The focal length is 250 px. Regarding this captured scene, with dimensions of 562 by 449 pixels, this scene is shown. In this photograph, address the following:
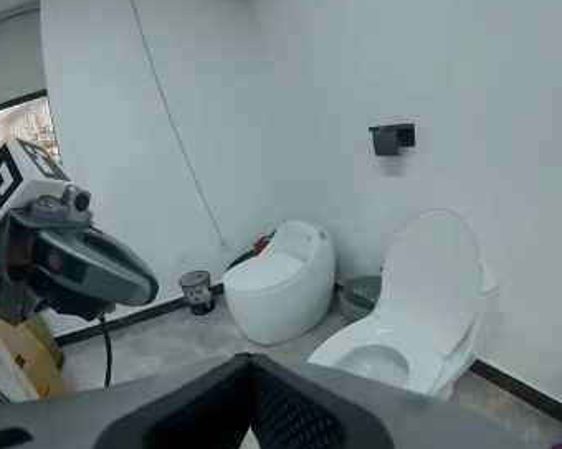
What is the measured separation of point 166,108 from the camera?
1553 mm

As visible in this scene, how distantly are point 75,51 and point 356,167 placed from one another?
1970mm

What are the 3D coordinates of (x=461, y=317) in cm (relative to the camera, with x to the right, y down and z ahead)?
(56.2, 27.8, 66.5)

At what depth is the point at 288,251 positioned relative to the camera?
1521mm

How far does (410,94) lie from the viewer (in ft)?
3.227

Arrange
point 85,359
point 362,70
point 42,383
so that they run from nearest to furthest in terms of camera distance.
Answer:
1. point 42,383
2. point 362,70
3. point 85,359

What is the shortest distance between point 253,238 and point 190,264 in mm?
561

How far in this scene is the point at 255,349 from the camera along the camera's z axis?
1361 millimetres

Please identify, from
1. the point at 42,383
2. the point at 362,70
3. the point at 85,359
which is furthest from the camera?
the point at 85,359

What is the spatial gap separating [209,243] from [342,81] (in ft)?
4.727

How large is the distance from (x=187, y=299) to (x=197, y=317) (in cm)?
15.5

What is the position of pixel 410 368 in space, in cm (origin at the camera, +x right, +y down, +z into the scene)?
(43.0, 45.9, 70.4)

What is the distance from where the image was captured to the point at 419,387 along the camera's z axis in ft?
2.049

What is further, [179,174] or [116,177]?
[179,174]

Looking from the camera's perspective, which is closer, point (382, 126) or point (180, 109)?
point (382, 126)

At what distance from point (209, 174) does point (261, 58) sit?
40.72 inches

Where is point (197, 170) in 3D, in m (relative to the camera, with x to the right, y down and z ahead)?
(-0.606, -0.400, 1.749)

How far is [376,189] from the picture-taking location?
1306 millimetres

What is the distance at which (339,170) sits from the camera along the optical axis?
4.916 feet

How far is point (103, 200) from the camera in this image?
1448 millimetres

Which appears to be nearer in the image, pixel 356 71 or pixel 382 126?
pixel 382 126

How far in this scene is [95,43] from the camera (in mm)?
1209

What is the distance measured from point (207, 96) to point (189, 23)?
0.597 meters
